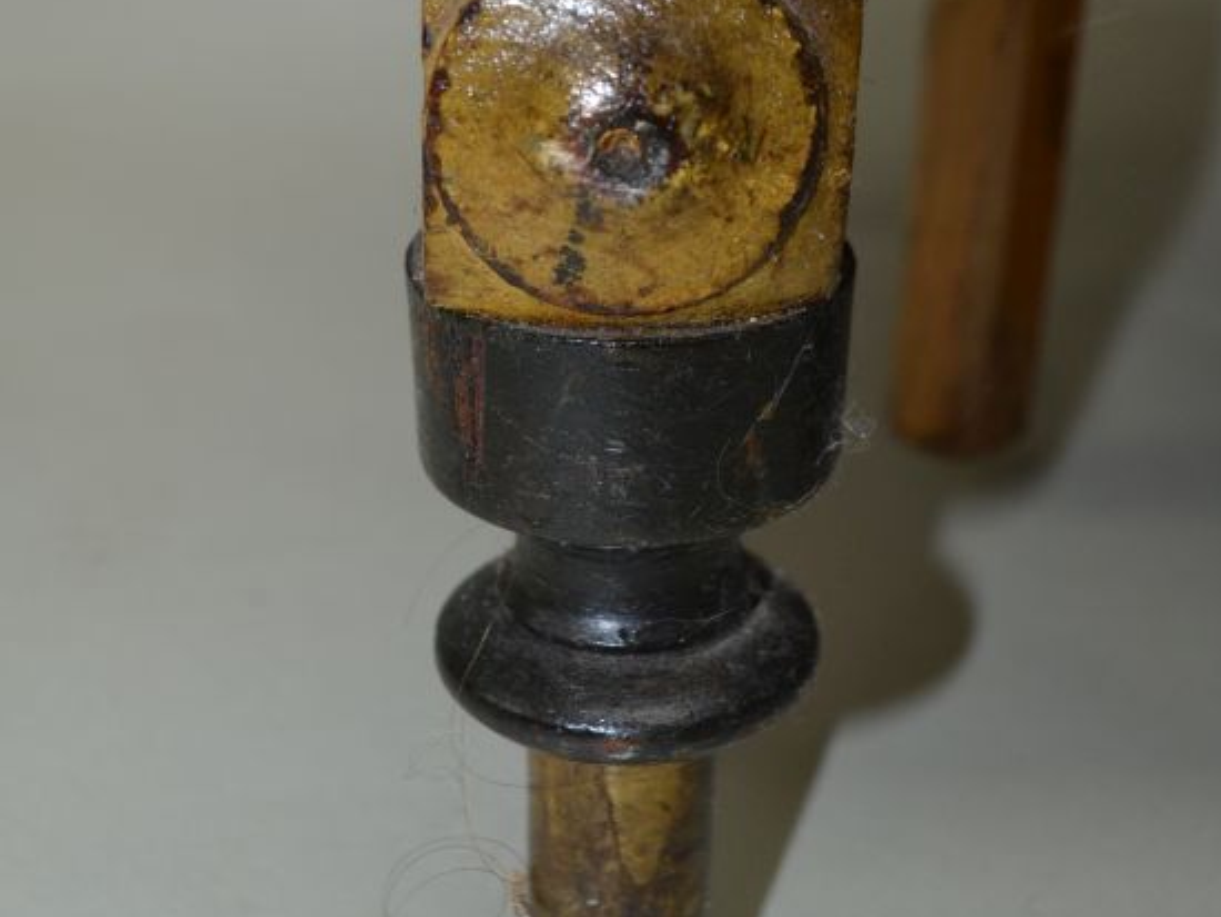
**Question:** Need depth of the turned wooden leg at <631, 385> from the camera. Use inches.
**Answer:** 12.9

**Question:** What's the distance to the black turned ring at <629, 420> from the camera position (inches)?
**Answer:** 12.9

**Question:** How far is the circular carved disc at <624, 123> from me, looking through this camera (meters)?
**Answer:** 0.314

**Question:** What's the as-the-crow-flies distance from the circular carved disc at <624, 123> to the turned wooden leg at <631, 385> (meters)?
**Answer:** 0.026

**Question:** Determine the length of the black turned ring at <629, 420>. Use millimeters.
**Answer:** 37

